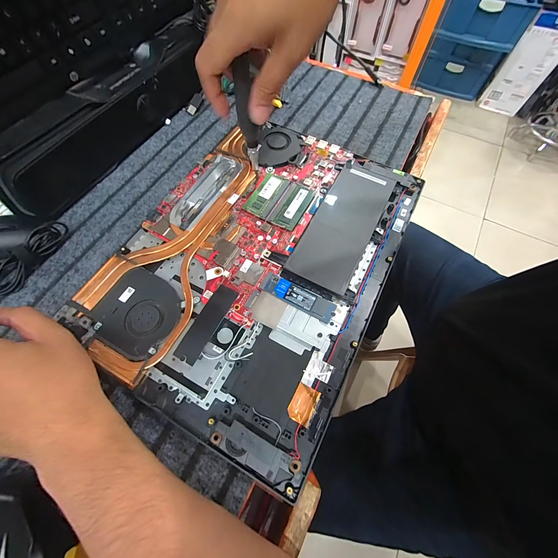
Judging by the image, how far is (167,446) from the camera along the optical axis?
0.231m

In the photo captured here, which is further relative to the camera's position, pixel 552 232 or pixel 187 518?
pixel 552 232

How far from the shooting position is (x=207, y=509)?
0.189m

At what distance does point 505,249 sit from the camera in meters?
1.291

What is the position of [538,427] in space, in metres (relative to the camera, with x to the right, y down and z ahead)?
(0.209, 0.119, 0.205)

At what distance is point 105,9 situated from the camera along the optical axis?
0.972 ft

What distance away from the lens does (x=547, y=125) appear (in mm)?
1495

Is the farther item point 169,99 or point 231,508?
point 169,99

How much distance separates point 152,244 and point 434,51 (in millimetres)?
2258

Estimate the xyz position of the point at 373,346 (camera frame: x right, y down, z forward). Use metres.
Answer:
(0.350, 0.248, 0.945)

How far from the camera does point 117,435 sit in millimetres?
188

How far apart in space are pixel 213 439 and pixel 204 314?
11.3 cm

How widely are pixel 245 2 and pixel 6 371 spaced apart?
11.53 inches

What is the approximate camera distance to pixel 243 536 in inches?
7.22

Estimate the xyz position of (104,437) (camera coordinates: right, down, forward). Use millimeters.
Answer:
(-125, 113, 182)

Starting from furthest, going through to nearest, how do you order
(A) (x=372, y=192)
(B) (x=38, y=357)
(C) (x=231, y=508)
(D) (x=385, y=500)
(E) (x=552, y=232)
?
(E) (x=552, y=232) → (D) (x=385, y=500) → (A) (x=372, y=192) → (C) (x=231, y=508) → (B) (x=38, y=357)

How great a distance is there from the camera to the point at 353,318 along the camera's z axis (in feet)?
0.891

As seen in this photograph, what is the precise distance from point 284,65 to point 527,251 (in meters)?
1.617

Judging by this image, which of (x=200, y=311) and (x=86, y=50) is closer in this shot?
(x=200, y=311)

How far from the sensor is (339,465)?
0.401 metres

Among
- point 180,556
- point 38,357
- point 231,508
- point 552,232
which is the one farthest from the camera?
point 552,232

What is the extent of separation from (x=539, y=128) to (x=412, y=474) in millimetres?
2124
